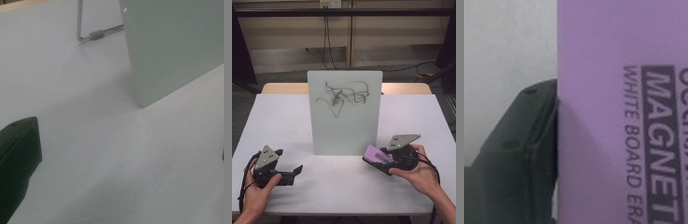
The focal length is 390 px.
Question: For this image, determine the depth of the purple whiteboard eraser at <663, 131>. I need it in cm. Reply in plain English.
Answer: The estimated depth of the purple whiteboard eraser at <663, 131> from the camera is 8.0 cm.

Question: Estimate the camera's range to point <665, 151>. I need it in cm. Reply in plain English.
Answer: From where the picture was taken, point <665, 151> is about 8.0 cm away.

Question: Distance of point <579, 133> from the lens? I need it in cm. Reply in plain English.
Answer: In this image, the depth of point <579, 133> is roughly 8.3 cm.

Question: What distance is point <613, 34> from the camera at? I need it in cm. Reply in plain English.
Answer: From where the picture was taken, point <613, 34> is about 8.6 cm away.

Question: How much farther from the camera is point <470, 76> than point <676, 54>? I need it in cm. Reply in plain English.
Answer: The distance from the camera to point <470, 76> minus the distance to point <676, 54> comes out to 9.3 cm.

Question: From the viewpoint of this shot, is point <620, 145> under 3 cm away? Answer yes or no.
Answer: No.

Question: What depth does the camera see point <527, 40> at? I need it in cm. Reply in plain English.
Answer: In camera coordinates, point <527, 40> has a depth of 18.2 cm.

